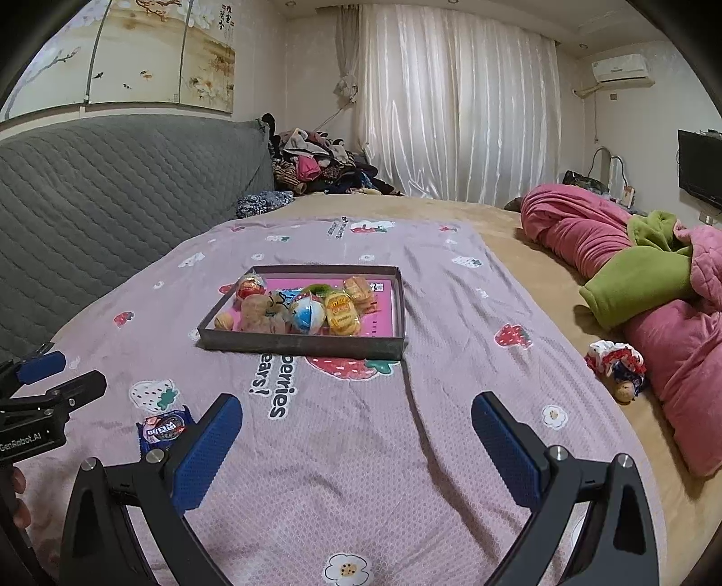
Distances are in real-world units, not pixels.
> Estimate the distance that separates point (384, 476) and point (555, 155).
340.4 centimetres
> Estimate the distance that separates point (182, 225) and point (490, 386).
111.8 centimetres
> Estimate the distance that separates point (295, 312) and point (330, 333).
5.5 centimetres
